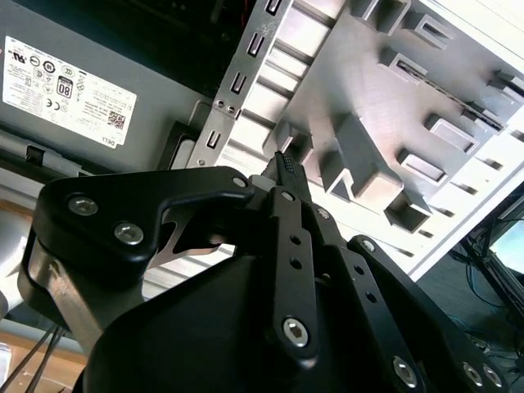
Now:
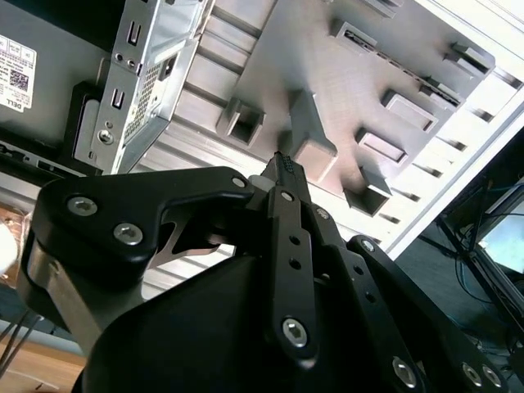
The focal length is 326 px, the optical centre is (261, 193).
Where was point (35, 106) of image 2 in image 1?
[128, 143]
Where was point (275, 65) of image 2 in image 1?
[325, 90]
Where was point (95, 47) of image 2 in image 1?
[193, 91]
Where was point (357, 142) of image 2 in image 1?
[399, 162]
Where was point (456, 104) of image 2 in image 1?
[499, 128]
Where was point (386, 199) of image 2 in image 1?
[427, 217]
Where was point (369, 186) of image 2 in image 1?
[411, 205]
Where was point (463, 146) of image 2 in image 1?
[500, 166]
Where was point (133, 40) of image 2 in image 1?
[237, 89]
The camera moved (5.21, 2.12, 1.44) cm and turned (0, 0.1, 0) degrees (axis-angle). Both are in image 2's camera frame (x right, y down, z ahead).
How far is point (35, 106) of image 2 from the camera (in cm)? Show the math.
Same point in image 1: (128, 143)
Lens distortion: small
With the camera's turn undone = (128, 143) rotated by (0, -0.1, 0) degrees = (127, 143)
Parallax in x = 127 - 35 = 92 px
Pixels from centre = 127 - 261 = -134 px
Depth = (focal length * move right - pixels from centre * move ahead) / parallax = (326 * 5.21 - (-134) * 1.44) / 92 = (1698.46 - (-192.96)) / 92 = 1891.42 / 92 = 20.6 cm
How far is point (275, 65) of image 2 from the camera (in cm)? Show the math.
Same point in image 1: (325, 90)
Lens distortion: small
With the camera's turn undone = (325, 90) rotated by (0, -0.1, 0) degrees = (324, 90)
Parallax in x = 324 - 275 = 49 px
Pixels from centre = 324 - 261 = 63 px
Depth = (focal length * move right - pixels from centre * move ahead) / parallax = (326 * 5.21 - 63 * 1.44) / 49 = (1698.46 - 90.72) / 49 = 1607.74 / 49 = 32.8 cm
